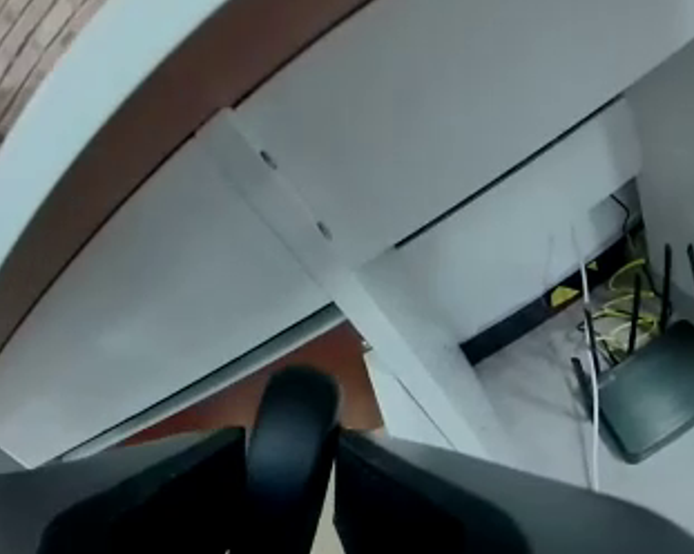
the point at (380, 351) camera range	14 centimetres
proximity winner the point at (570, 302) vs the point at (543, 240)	the point at (543, 240)
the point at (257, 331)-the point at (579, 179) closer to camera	the point at (257, 331)
